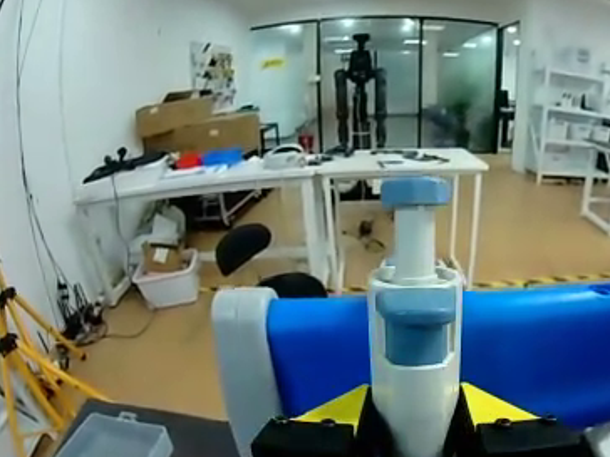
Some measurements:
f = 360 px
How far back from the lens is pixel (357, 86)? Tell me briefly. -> I'd say 2.75m.
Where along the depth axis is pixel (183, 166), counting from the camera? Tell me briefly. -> Looks like 1.89m.
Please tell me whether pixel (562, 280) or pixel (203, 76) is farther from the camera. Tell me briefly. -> That's pixel (203, 76).
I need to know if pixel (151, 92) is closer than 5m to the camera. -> Yes
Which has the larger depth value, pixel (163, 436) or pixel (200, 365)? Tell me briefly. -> That's pixel (200, 365).
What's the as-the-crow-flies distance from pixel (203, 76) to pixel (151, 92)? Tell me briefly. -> About 1.09m.
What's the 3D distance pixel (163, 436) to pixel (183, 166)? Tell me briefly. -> My estimate is 1.74m.
